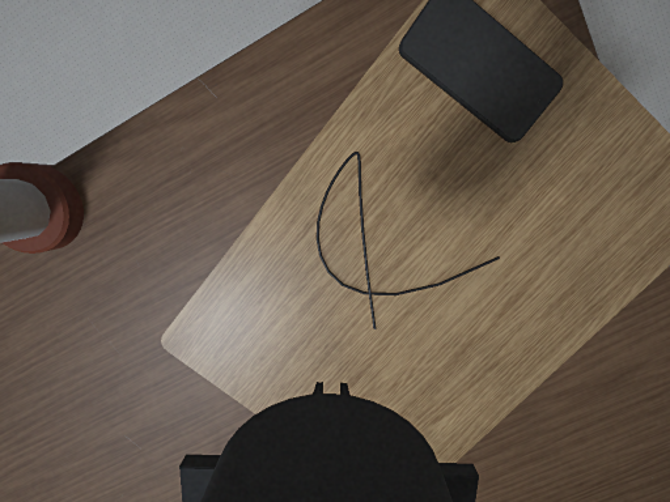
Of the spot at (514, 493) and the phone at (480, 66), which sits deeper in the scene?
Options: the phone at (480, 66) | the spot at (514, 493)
the spot at (514, 493)
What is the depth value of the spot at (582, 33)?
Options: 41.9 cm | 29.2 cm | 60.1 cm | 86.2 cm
29.2 cm
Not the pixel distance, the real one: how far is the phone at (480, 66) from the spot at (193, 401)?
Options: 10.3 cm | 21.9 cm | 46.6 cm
46.6 cm
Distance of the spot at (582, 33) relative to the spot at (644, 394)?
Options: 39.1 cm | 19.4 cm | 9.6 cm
39.1 cm
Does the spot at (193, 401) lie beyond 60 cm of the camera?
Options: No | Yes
No
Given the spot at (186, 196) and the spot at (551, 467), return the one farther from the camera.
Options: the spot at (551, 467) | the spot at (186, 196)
the spot at (551, 467)
